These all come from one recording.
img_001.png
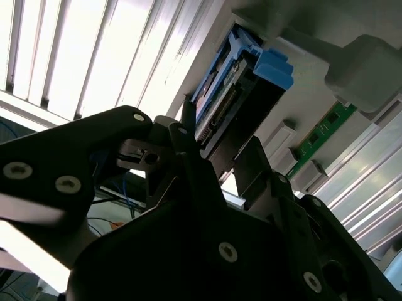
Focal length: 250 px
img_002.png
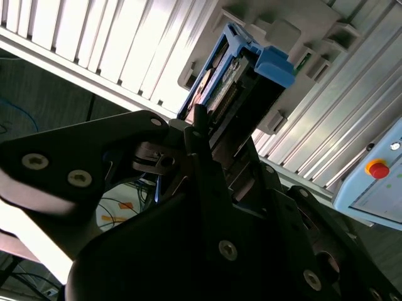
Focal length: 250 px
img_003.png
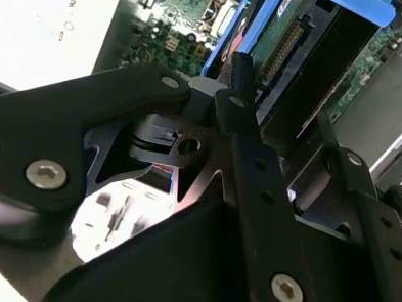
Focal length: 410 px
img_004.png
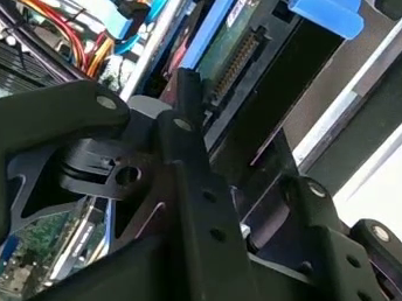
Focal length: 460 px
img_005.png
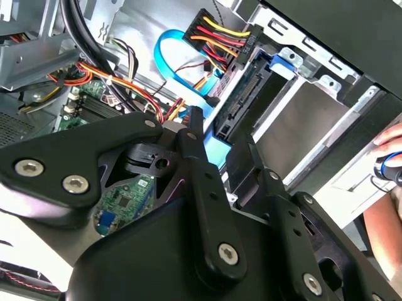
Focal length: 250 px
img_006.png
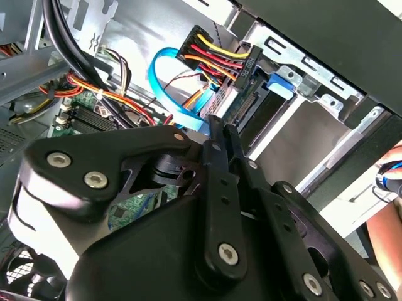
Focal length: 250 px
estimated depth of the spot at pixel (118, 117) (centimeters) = 26
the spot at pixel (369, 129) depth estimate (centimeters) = 16
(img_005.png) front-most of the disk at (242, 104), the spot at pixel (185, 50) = disk at (242, 104)
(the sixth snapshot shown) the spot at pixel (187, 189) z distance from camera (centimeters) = 11
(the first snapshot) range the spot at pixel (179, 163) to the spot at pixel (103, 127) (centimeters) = 3
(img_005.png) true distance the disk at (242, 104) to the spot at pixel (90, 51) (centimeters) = 14
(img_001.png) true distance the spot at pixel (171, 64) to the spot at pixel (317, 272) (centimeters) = 23
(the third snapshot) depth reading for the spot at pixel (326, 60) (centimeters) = 13
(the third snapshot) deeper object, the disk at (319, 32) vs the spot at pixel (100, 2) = spot at pixel (100, 2)
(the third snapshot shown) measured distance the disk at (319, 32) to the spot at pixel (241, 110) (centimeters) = 4
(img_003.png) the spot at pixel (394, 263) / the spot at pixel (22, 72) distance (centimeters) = 31
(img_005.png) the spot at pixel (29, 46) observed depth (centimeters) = 19
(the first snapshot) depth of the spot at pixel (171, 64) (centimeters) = 26
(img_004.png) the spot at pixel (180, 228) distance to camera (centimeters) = 8
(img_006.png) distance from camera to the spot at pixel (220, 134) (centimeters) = 14
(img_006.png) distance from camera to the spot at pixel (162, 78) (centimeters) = 31
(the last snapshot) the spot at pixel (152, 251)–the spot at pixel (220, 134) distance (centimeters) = 9
